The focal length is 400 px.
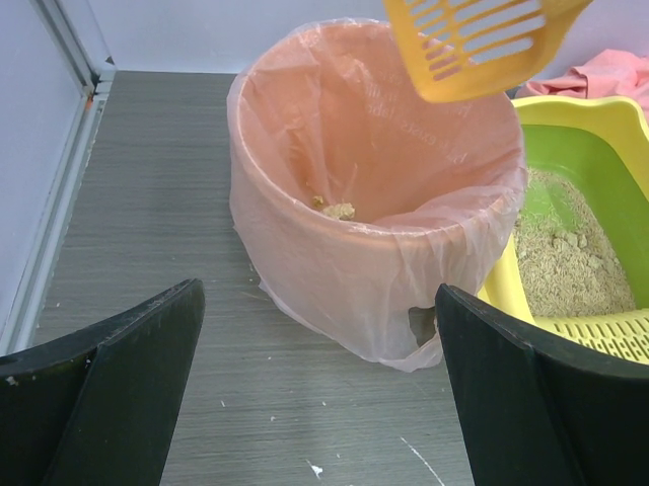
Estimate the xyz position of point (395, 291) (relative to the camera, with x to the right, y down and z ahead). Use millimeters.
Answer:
(54, 35, 301)

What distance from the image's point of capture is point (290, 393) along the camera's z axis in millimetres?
442

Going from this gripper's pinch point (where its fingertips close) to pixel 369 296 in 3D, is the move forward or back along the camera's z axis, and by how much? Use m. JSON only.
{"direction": "forward", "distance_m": 0.151}

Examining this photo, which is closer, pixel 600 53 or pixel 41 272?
pixel 41 272

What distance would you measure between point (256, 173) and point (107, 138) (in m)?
0.43

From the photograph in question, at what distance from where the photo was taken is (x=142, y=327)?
0.321 feet

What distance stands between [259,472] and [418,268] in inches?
11.05

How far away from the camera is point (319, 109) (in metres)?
0.42

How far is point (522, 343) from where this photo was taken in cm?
8.8

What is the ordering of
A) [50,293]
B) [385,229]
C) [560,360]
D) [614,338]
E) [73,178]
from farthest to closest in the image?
[73,178], [50,293], [614,338], [385,229], [560,360]

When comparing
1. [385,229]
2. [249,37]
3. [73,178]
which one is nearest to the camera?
[385,229]

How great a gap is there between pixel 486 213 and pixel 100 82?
677 mm

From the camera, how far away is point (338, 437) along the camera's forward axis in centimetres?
42.4

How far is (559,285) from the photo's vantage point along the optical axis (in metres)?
0.52

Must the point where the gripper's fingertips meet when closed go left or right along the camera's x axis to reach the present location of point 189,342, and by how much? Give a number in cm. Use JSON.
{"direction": "left", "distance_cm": 4.3}

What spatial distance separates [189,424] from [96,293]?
0.645 feet

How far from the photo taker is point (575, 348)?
0.282 ft

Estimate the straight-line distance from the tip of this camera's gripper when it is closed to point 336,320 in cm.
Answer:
18.4

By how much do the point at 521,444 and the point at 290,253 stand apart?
0.23 m

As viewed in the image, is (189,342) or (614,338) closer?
(189,342)

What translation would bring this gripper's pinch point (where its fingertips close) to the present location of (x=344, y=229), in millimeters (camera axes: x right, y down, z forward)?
(15, -27, 115)

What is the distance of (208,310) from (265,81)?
275 millimetres

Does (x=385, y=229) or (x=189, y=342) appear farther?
(x=385, y=229)

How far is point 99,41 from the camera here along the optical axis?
63.9cm

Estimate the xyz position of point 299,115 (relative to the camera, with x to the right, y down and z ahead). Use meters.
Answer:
(-0.026, -0.133, 0.411)

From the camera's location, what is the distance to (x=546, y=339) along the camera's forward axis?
0.301 feet

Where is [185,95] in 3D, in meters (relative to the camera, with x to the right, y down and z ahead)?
(-0.229, -0.245, 0.649)
